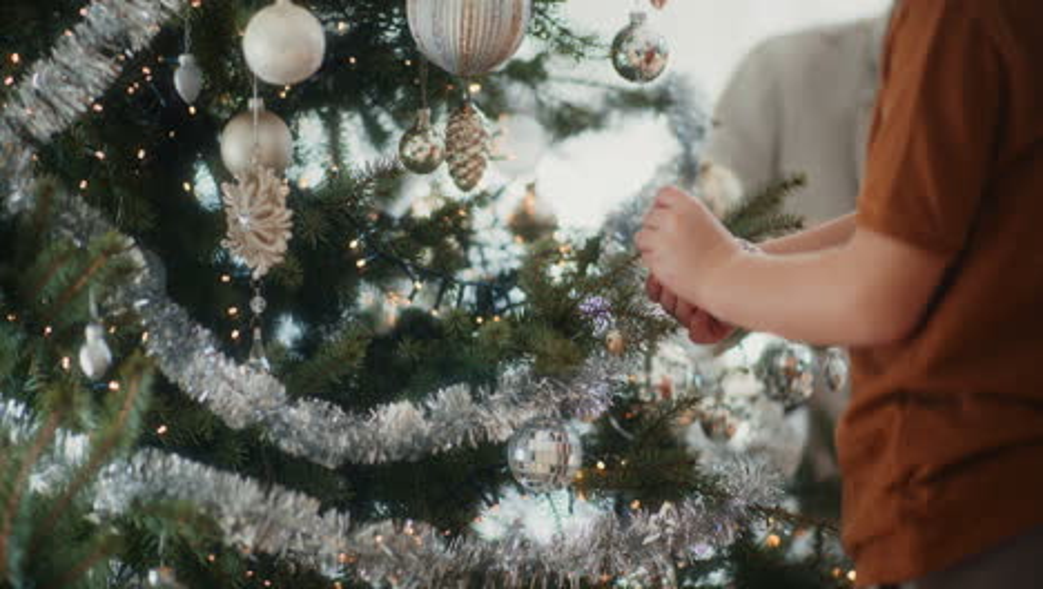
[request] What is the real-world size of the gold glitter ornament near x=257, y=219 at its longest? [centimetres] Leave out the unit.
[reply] 11
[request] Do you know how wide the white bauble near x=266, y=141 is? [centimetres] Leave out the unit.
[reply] 7
